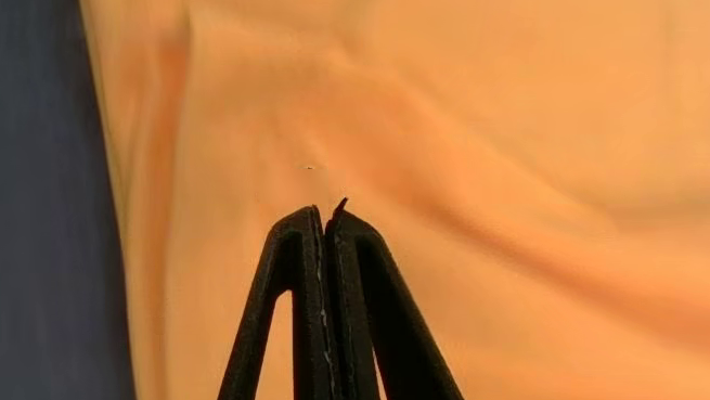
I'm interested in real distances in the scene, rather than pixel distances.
Between point (210, 282) and point (686, 28), the distance is 148mm.
The distance separating point (193, 392) and point (429, 21) is roughly 103mm.
The z-distance from the camera to point (429, 21) is 176mm.
Seen from the camera, point (92, 24) lies at a depth of 147mm.
Weighing point (553, 182) against point (210, 282) for camera distance, the nearer is point (210, 282).
The photo places point (193, 392) at a depth of 146mm.
Point (615, 166) is at a depth of 195mm.
